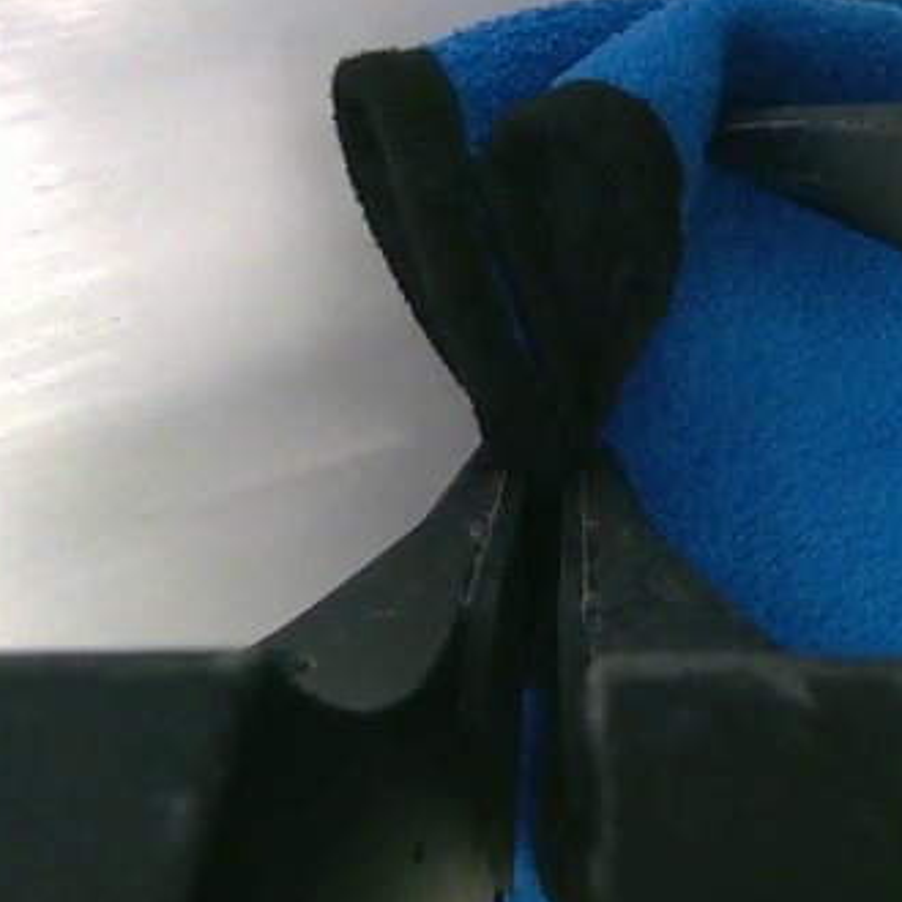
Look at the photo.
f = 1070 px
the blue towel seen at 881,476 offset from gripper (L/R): Right 4.6 cm
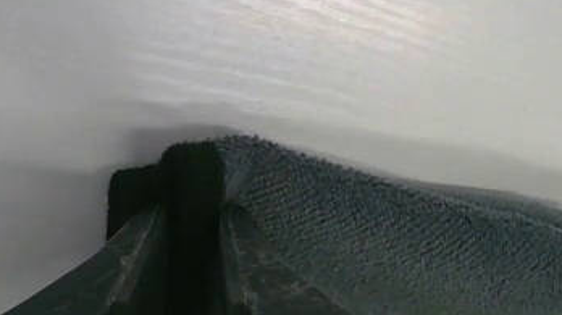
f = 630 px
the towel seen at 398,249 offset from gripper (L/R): Right 5.5 cm
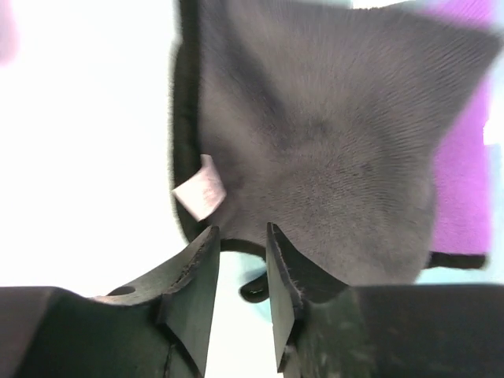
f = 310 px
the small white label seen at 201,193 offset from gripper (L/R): Left 2.4 cm
